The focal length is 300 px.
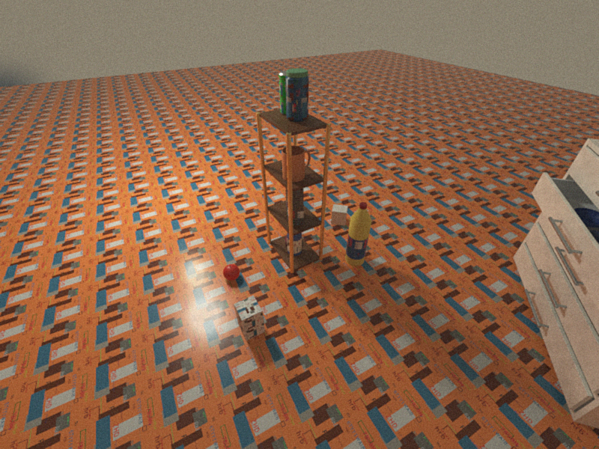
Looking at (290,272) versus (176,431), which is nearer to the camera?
(176,431)

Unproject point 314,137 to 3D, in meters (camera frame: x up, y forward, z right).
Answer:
(0.740, 2.513, 0.124)

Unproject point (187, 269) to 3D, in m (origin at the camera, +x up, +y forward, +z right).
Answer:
(-0.201, 1.333, -0.504)

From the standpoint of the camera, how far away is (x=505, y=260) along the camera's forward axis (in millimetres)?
1370

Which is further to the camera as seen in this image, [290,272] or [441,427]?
[290,272]

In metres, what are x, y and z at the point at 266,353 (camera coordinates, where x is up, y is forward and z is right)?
(-0.447, 1.024, -0.115)

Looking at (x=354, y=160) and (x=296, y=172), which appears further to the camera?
(x=354, y=160)

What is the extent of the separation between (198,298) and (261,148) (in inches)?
25.81

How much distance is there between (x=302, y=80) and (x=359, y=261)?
78.3 cm

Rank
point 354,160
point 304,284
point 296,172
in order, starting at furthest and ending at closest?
point 354,160 > point 304,284 > point 296,172

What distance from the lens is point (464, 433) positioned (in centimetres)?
83.9

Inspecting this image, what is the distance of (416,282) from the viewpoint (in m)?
1.270

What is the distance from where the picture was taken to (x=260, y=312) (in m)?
1.008

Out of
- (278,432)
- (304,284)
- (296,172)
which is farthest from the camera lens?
(304,284)

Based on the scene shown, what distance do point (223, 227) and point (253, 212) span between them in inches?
7.53

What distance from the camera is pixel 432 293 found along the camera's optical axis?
1.223m

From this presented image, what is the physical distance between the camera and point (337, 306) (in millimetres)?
1175

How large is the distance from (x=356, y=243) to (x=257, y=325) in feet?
1.726

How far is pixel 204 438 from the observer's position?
83.0 cm

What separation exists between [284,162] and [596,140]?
1073 mm

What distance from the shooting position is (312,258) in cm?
137.0

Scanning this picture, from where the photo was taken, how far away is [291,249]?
122.3 centimetres

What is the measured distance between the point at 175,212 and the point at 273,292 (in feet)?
2.688
